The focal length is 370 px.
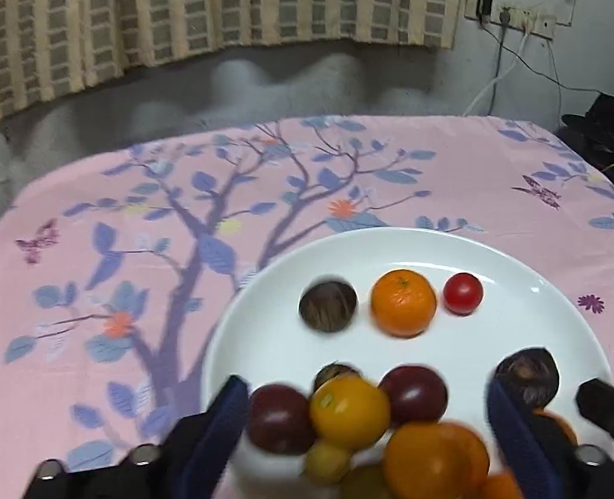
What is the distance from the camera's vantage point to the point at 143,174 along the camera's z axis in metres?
0.441

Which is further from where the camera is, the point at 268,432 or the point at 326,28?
the point at 326,28

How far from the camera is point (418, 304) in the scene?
0.224m

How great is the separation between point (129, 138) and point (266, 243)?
808 millimetres

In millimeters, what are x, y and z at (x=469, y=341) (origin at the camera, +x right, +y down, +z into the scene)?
(113, 64, 232)

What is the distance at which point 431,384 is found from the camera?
0.564 ft

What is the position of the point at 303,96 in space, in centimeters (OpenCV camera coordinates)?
(-2.2, -41.2, 93.1)

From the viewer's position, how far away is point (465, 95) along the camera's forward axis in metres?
0.970

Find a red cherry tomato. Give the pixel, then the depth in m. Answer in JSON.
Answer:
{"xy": [463, 293], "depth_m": 0.242}

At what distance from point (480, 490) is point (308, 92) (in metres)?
0.964

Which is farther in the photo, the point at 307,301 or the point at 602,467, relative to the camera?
the point at 307,301

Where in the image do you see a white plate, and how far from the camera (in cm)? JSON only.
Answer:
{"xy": [551, 324], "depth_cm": 22.1}

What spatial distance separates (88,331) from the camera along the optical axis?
257mm

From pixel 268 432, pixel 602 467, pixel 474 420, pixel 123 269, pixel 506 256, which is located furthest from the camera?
pixel 123 269

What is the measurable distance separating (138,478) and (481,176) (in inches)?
18.24

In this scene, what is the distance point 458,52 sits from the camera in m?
0.884

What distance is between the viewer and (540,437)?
0.217ft

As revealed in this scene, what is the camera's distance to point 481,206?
1.209 feet

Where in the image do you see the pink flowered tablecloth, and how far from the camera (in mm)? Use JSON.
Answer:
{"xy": [74, 312], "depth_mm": 271}

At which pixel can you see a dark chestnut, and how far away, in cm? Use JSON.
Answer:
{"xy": [328, 307], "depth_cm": 23.9}

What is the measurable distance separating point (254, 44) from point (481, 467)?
0.904 metres
